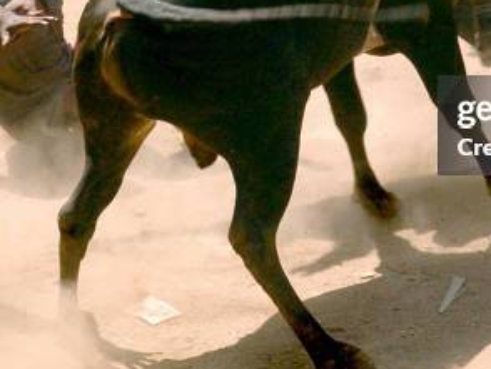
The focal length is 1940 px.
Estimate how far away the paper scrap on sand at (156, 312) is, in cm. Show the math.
Endpoints: (138, 312), (179, 312)
True size ≈ 13.6 cm
Apparent size = 179 - 138 = 41 px
Distance = focal length * true size / apparent size = 1940 * 13.6 / 41 = 643.5 cm
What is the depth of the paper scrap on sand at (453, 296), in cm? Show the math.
Endpoints: (461, 275), (442, 313)
True size ≈ 13.5 cm
Apparent size = sqrt((461 - 442)^2 + (313 - 275)^2) = 42 px
Distance = focal length * true size / apparent size = 1940 * 13.5 / 42 = 623.6 cm
